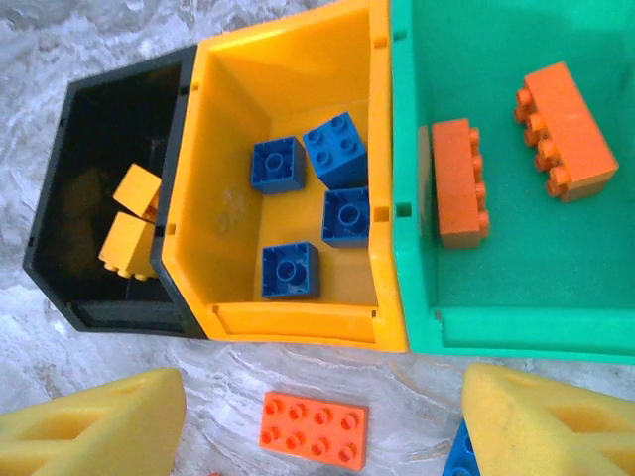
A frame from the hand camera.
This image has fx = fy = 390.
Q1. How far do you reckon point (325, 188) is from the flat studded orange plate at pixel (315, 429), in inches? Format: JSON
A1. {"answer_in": 5.9}

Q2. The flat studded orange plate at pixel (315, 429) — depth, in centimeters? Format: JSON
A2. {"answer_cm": 21.9}

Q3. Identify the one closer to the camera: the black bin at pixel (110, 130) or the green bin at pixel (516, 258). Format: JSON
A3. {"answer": "green bin"}

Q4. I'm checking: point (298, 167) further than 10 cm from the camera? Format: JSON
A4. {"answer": true}

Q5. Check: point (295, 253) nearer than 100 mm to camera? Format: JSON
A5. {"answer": false}

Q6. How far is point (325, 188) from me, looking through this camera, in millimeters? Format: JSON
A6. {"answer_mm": 264}

